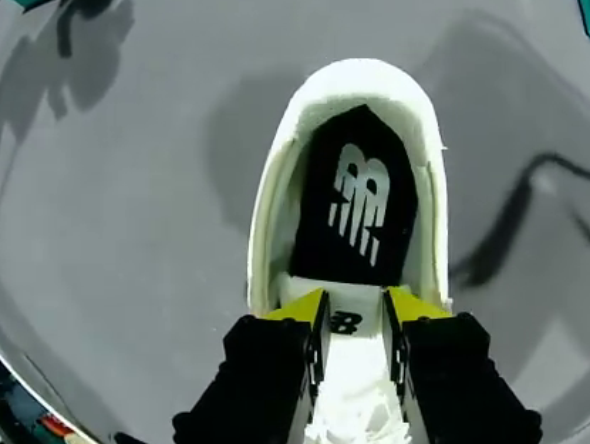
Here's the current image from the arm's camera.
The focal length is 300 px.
Let me check the distance from the black insole @ (353, 202) to the surface at (131, 115). Use meters. Just the number. 0.195
Let me check the distance from the surface at (114, 322) to the surface at (494, 289). Use meters. Just the number. 0.325
Let me check the distance from the surface at (219, 320) to the surface at (125, 209). Use meters. Just the number. 0.115
Let me check the distance from the surface at (529, 37) to the surface at (420, 24). Use meters. Just the number. 0.102
hey which is further back, the surface at (125, 209) or the black insole @ (353, 202) surface at (125, 209)
The surface at (494, 289) is how far from the camera in meters? Just the number. 0.185
Report the depth value at the surface at (131, 115). Use meters. Just the number. 0.215
